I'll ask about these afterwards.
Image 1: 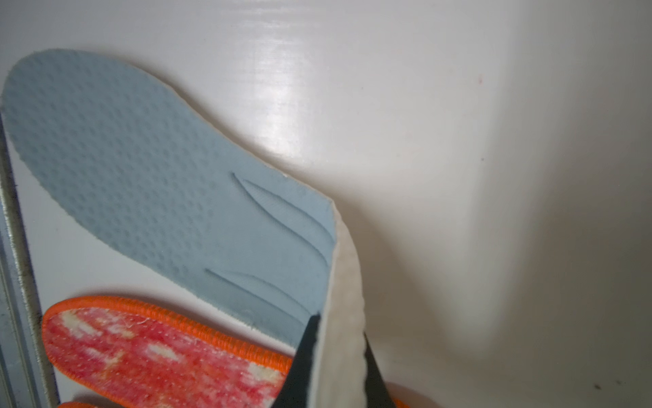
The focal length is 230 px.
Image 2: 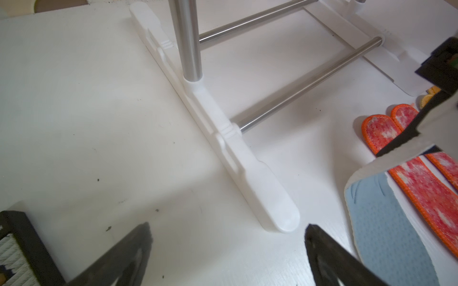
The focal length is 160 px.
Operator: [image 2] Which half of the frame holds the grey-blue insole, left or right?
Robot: right
